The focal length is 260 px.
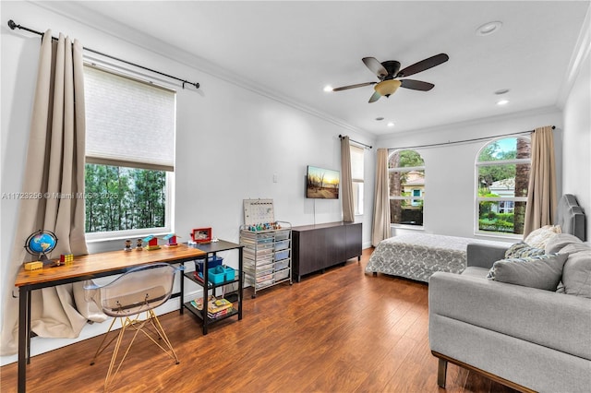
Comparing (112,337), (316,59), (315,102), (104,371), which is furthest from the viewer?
(315,102)

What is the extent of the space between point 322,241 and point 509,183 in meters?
3.75

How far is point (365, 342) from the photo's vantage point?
86.0 inches

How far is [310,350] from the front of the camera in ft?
6.81

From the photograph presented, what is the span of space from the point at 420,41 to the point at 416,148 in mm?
3570

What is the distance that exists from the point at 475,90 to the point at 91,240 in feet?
16.1

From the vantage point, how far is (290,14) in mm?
2174

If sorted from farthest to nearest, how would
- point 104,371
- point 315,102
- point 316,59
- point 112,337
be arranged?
point 315,102 → point 316,59 → point 112,337 → point 104,371

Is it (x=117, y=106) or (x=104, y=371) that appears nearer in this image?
(x=104, y=371)

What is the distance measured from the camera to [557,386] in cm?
130

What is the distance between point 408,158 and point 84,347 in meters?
6.15

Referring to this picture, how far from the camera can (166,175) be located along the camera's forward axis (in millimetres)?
2795

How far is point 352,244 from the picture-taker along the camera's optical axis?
4.67m

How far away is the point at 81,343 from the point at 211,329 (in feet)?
3.37

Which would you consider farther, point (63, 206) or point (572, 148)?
point (572, 148)

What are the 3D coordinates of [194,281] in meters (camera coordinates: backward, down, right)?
(-2.64, 0.87, -1.03)

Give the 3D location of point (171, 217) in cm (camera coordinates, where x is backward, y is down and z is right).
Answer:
(-277, 22, -133)

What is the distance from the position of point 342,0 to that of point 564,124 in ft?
13.6

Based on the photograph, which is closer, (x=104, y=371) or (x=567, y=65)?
(x=104, y=371)

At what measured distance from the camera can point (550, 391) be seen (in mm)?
1324

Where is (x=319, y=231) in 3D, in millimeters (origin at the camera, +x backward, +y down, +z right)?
(-3973, 533, 377)

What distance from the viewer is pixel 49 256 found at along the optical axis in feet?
6.45

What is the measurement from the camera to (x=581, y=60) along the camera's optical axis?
261 cm
